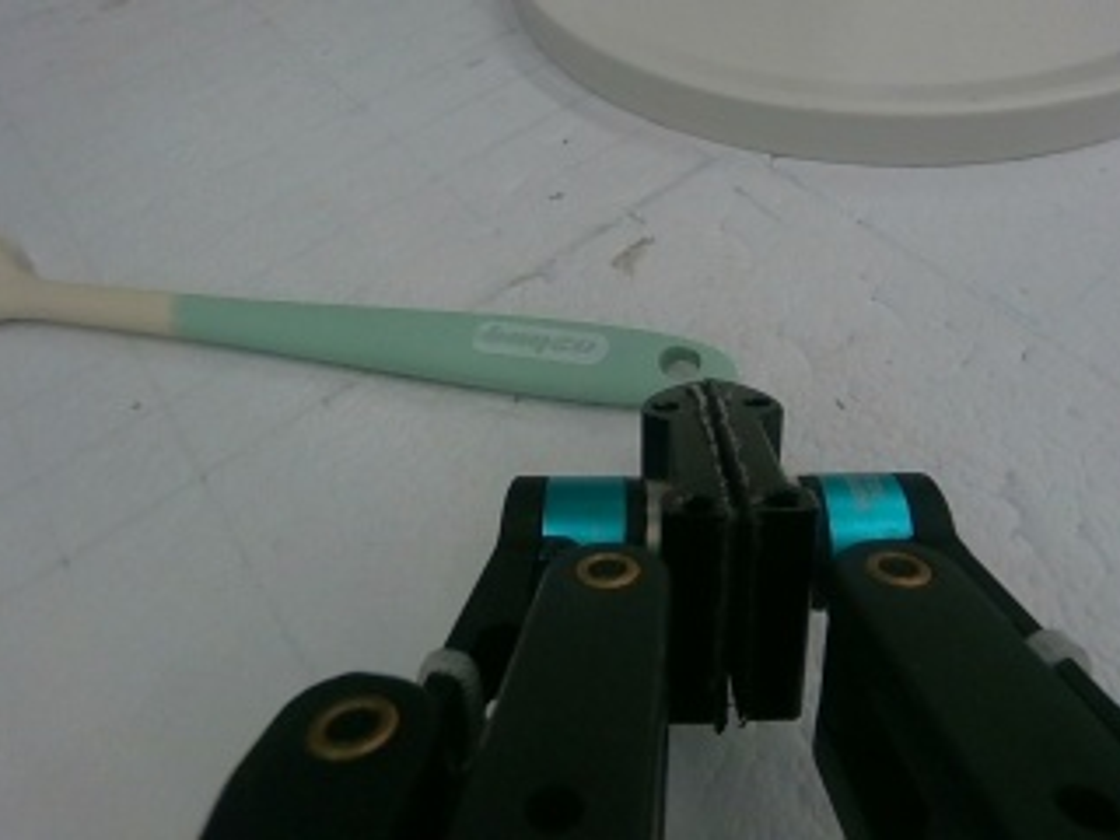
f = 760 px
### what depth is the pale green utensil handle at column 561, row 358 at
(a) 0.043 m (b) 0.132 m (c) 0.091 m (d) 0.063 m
(b)

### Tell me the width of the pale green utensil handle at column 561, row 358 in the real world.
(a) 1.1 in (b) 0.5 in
(b)

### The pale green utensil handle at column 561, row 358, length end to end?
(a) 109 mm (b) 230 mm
(a)

